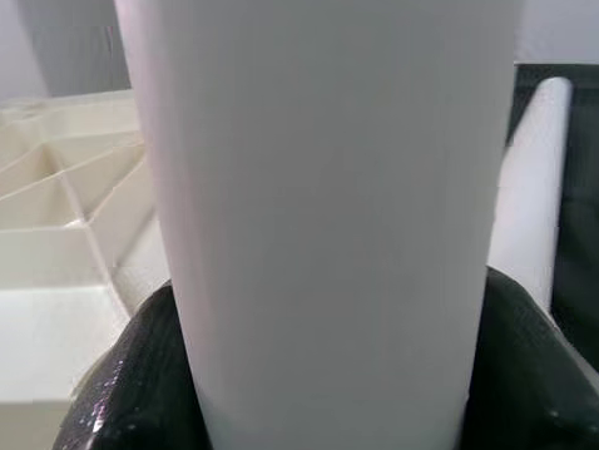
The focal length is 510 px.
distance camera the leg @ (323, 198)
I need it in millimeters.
51
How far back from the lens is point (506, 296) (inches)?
3
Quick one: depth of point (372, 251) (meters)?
0.05
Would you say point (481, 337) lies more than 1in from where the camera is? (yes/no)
Yes
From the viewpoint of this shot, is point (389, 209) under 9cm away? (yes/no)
Yes
